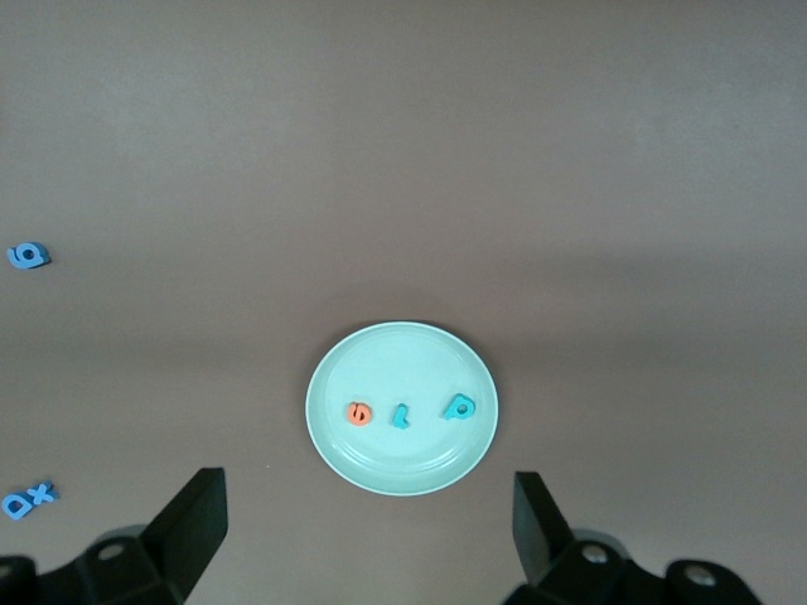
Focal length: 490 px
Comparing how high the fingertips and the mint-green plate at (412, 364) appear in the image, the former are lower.
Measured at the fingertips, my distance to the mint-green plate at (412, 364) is 14 inches.
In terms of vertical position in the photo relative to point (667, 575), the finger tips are further up.
